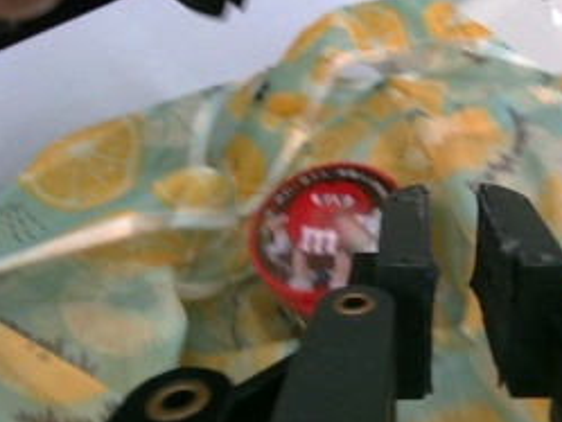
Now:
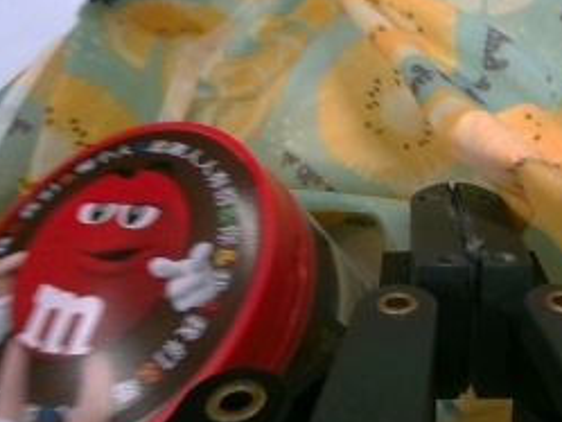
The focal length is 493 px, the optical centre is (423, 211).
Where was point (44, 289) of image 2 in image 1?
[304, 229]
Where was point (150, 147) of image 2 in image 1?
[337, 172]
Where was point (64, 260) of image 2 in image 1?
[310, 218]
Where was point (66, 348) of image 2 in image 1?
[323, 250]
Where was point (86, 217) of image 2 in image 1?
[315, 201]
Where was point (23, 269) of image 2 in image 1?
[289, 222]
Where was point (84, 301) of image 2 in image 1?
[327, 232]
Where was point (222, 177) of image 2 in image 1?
[378, 185]
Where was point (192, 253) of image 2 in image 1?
[373, 214]
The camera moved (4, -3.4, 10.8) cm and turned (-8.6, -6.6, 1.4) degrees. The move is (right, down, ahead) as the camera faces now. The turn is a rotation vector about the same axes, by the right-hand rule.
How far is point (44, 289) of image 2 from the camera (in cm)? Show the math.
Match in image 1: (304, 229)
Lens distortion: small
With the camera's turn undone = (304, 229) rotated by (8.6, 6.6, -1.4) degrees = (362, 157)
Disparity in x = 362 - 44 = 318 px
Pixels from centre = 362 - 423 = -61 px
Depth = (focal length · move right - pixels from centre · move ahead) / disparity = (493 · 4 - (-61) · 10.8) / 318 = (1972 - (-658.8)) / 318 = 2630.8 / 318 = 8.3 cm
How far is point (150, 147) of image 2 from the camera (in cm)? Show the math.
Match in image 1: (337, 172)
Lens distortion: small
With the camera's turn undone = (337, 172) rotated by (8.6, 6.6, -1.4) degrees = (392, 99)
Disparity in x = 392 - 150 = 242 px
Pixels from centre = 392 - 423 = -31 px
Depth = (focal length · move right - pixels from centre · move ahead) / disparity = (493 · 4 - (-31) · 10.8) / 242 = (1972 - (-334.8)) / 242 = 2306.8 / 242 = 9.5 cm
